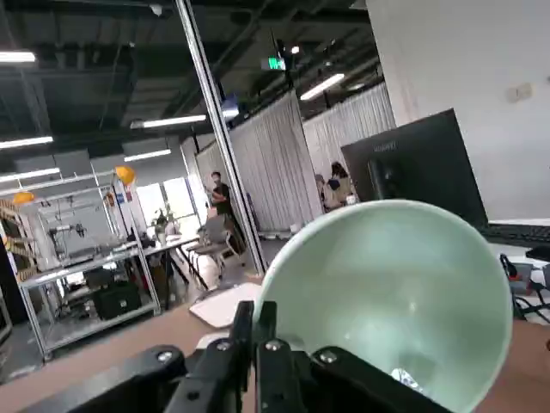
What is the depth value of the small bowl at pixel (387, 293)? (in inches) 7.1 in.
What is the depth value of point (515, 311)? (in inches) 23.2 in.
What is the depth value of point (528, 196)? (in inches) 103.4 in.
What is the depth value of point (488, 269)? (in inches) 6.0 in.
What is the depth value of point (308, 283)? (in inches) 6.8 in.
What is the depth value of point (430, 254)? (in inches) 6.6 in.
